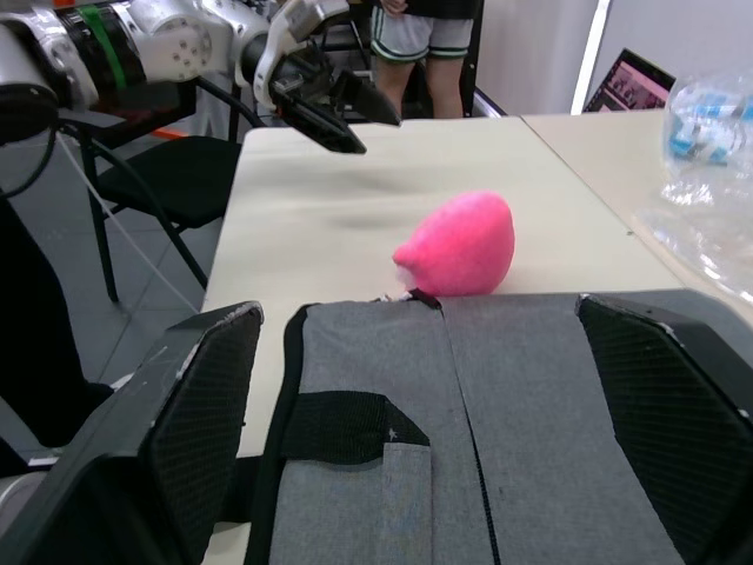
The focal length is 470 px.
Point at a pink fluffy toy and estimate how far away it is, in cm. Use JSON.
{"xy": [459, 252], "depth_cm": 30.3}
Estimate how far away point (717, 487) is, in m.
0.063
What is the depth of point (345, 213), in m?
0.433
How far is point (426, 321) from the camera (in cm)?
29.5
